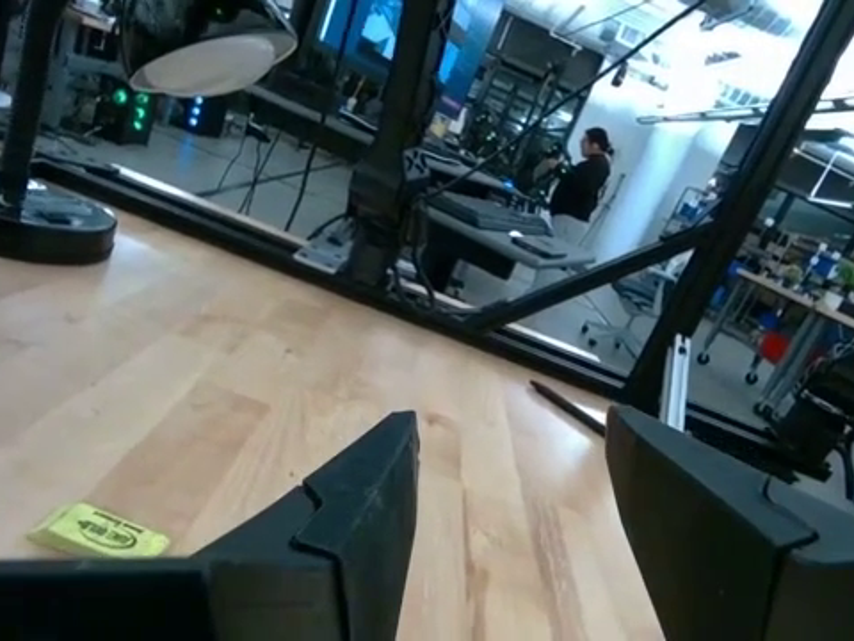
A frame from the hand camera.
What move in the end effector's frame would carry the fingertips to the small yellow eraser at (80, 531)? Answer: 16.2 cm left, 10.2 cm down, 9.2 cm forward
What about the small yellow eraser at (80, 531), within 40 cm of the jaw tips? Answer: Yes
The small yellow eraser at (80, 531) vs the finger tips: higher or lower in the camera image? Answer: Lower
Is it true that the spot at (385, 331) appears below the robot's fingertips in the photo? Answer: No
